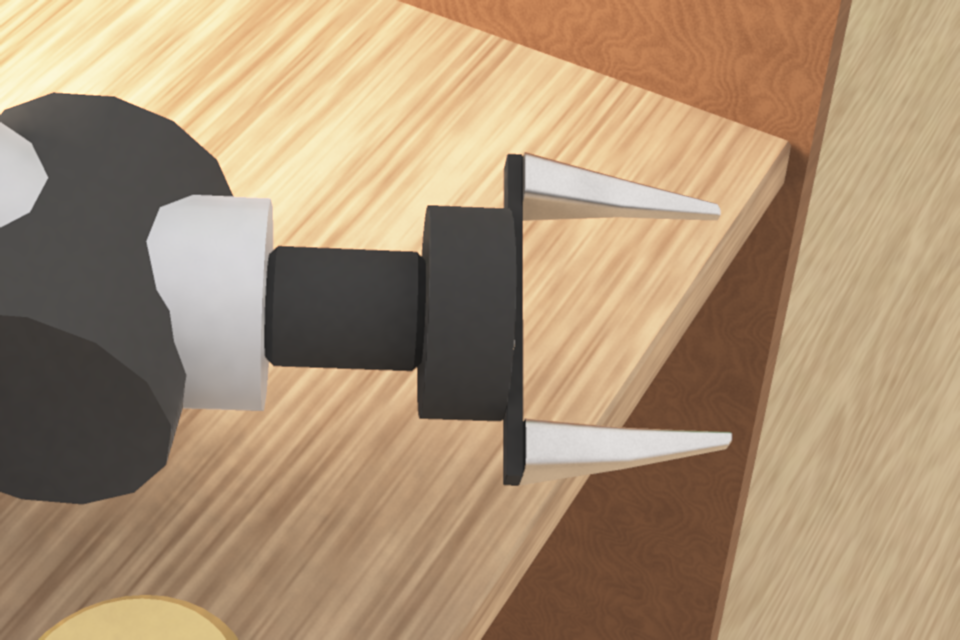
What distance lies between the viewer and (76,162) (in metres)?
0.56

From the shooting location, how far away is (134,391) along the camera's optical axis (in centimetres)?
53.5

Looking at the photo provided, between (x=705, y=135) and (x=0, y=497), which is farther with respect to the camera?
(x=705, y=135)

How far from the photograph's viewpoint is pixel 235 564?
648 millimetres

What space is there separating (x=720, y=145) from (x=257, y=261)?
1.088 ft

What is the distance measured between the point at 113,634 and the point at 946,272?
4.399 ft

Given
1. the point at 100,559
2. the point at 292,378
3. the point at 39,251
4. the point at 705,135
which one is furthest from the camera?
the point at 705,135

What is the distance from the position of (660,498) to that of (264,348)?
0.54m

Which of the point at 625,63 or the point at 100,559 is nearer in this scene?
the point at 100,559

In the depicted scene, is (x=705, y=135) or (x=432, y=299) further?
(x=705, y=135)

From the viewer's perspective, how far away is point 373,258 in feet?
1.91

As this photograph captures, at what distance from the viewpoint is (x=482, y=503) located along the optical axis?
0.67 meters

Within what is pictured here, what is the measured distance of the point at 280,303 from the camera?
0.57 metres

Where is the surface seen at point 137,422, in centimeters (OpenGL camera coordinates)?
(-11.3, -3.4, -54.7)

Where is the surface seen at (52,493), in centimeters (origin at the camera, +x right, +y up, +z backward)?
(-15.0, -6.1, -58.2)

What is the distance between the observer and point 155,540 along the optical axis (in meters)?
0.66

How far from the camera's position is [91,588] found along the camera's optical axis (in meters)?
0.64

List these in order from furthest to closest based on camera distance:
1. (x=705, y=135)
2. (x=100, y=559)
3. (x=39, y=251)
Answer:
(x=705, y=135), (x=100, y=559), (x=39, y=251)

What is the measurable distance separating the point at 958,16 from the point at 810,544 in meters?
0.82

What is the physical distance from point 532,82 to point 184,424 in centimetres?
27.2

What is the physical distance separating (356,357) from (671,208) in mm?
131

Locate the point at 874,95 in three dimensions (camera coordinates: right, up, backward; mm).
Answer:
(449, 255, -1887)

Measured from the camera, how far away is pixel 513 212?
1.990ft
